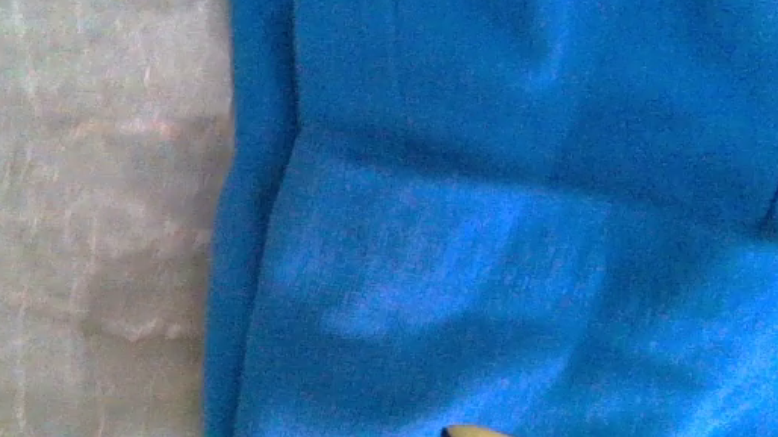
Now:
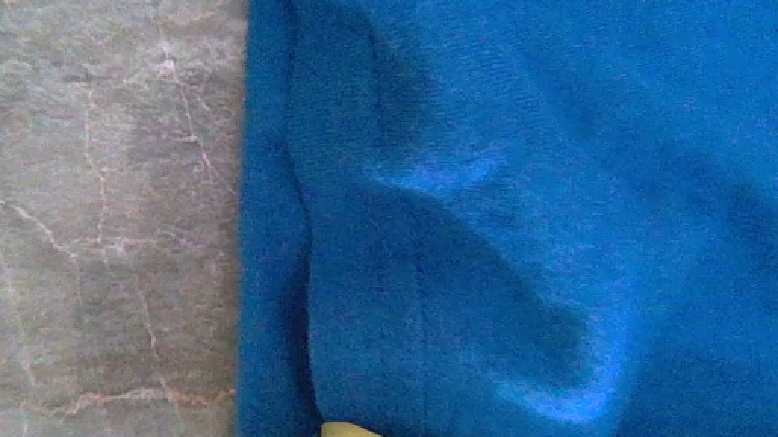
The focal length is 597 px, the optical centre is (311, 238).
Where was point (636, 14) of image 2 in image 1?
out of view
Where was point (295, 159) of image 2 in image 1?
out of view
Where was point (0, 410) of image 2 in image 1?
[7, 133]
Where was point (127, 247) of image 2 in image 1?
out of view
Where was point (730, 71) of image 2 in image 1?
out of view
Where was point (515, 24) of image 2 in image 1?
out of view
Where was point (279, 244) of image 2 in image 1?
out of view
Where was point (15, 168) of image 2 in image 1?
out of view
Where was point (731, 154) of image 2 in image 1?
out of view
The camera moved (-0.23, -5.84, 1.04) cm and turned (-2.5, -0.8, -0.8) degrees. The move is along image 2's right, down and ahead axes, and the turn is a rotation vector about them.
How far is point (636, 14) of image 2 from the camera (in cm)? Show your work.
Match in image 1: out of view, so can't triangulate
Depth ≈ 10.9 cm
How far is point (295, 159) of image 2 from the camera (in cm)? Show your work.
Match in image 1: out of view, so can't triangulate
Depth ≈ 10.7 cm
